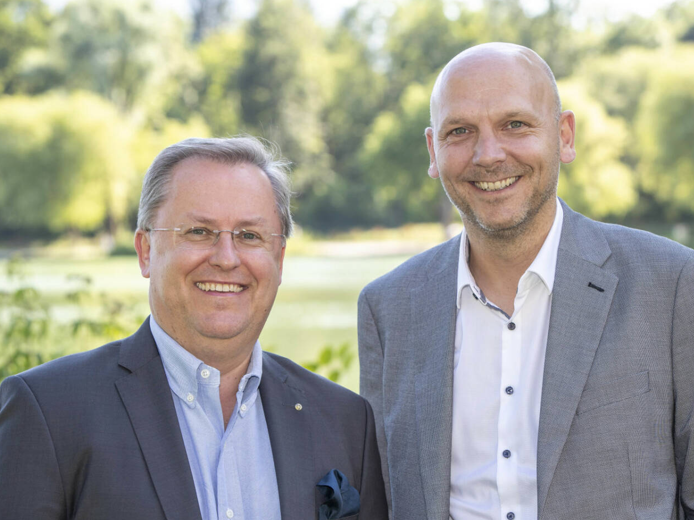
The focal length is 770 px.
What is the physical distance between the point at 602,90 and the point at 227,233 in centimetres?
4637

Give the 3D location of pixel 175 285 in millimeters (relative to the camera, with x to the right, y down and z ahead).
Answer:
(-464, 68, 2102)

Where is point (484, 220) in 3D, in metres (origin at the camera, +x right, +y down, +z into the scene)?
(0.43, -0.12, 2.39)

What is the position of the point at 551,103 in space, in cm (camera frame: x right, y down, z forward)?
(65, -50, 246)

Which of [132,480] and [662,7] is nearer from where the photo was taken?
[132,480]

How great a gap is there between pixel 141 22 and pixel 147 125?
5.86 meters

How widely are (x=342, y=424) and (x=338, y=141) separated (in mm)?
52864

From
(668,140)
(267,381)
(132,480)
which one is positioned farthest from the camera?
(668,140)

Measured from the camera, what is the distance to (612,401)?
7.22 ft

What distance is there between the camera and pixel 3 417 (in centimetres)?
185

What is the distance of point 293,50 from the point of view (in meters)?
50.6

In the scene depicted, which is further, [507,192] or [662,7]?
[662,7]

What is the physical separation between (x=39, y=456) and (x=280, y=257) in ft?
2.74

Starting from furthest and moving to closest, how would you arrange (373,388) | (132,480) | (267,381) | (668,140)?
(668,140)
(373,388)
(267,381)
(132,480)

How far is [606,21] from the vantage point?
50.1 meters

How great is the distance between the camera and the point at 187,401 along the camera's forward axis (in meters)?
2.06

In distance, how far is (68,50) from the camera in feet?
146

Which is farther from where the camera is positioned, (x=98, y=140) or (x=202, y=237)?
(x=98, y=140)

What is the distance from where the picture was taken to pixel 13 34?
43.2 meters

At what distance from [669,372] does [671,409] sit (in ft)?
0.36

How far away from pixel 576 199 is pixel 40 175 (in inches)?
1147

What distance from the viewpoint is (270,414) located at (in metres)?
2.18

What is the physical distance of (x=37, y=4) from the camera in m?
46.6
